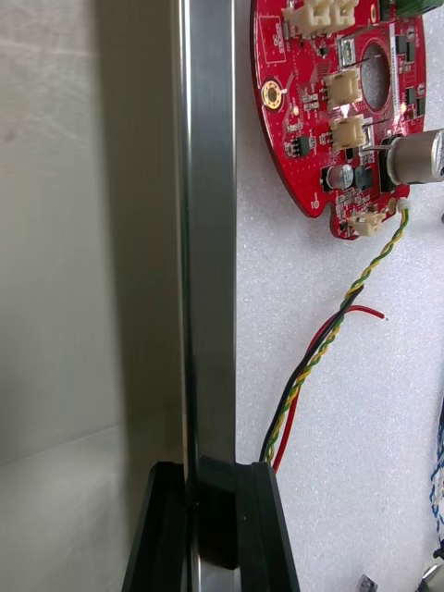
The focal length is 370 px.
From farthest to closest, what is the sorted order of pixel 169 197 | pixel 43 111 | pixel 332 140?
pixel 332 140 > pixel 169 197 > pixel 43 111

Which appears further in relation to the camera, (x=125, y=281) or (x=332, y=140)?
(x=332, y=140)

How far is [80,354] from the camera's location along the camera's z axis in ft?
0.309

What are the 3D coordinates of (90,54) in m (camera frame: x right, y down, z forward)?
(-0.028, -0.055, 0.083)

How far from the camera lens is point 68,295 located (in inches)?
3.54

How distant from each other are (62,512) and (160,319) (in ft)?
0.195

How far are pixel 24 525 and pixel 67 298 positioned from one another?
6.2cm

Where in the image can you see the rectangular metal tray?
(207, 231)

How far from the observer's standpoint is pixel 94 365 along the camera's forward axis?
0.318 feet

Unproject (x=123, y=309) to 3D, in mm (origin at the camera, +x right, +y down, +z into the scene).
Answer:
(-24, 4, 99)

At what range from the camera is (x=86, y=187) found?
0.287 feet

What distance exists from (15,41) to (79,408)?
0.086m

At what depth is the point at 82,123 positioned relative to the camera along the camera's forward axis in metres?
0.085

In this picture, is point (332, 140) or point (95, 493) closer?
point (95, 493)

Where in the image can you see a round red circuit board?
[309,111]

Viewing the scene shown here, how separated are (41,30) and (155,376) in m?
0.089

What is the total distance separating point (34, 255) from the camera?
84mm

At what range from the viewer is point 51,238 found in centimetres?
8.5

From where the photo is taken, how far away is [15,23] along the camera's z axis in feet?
0.244
